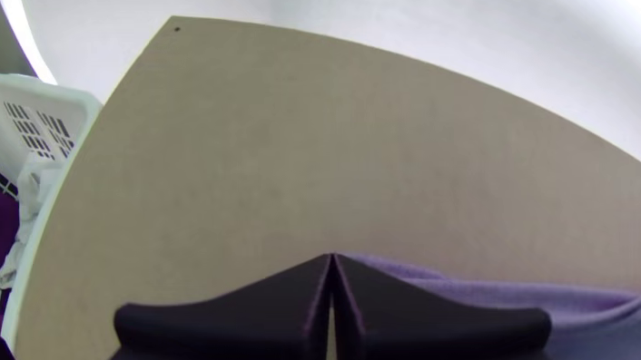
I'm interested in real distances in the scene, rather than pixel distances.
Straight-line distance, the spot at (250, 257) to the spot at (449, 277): 14cm.
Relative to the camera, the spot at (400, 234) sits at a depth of 22cm.
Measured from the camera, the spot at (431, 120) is 28cm away.
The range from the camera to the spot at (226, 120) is 25cm.
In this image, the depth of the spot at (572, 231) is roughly 24cm.
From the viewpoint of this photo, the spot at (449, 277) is 21cm away.
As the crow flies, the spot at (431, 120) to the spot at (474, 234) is 11cm.
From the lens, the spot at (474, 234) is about 23cm away.
